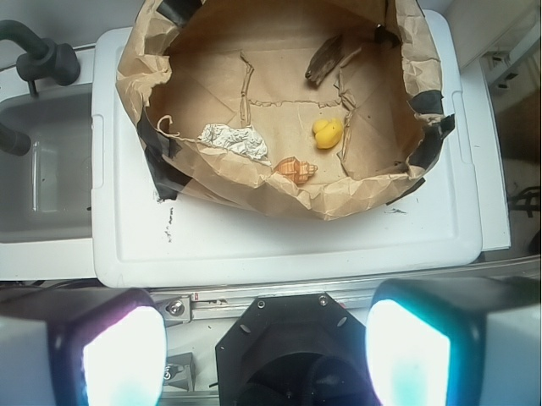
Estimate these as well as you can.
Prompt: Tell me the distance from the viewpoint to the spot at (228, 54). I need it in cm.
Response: Roughly 30.9 cm.

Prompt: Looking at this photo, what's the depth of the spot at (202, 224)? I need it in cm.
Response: Maybe 29.2 cm.

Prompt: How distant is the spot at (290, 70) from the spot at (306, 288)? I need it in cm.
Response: ~23.6 cm

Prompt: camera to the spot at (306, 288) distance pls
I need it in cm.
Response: The depth is 28.7 cm.

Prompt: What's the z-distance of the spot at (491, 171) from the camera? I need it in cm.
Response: It's roughly 29.3 cm from the lens.

